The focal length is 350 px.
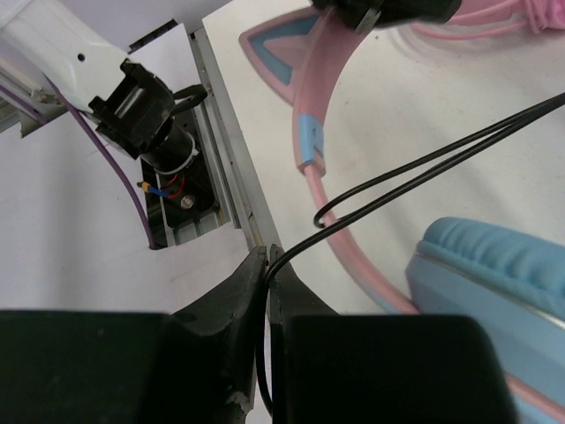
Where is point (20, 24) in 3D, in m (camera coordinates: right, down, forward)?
(-0.208, -0.153, 0.272)

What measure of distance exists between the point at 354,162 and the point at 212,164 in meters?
0.184

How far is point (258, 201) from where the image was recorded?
0.404 m

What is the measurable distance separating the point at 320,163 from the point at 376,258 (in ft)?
0.633

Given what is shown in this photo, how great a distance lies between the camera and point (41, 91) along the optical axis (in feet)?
2.060

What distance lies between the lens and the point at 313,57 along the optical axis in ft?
0.516

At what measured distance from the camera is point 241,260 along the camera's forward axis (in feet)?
1.235

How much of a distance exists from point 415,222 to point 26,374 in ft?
1.085

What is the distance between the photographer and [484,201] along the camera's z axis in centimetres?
31.2

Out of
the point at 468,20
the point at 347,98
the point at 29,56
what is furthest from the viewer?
the point at 347,98

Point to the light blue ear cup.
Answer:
(494, 265)

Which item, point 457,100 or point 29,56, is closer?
point 29,56

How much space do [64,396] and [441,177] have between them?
13.94 inches

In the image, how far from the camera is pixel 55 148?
0.595m

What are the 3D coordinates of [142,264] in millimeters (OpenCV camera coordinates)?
(-173, 58, 424)

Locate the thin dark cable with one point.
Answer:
[413,165]

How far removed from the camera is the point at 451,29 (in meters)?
0.372

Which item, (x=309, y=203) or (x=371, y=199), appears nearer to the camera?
(x=371, y=199)

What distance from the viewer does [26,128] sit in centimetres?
64.9
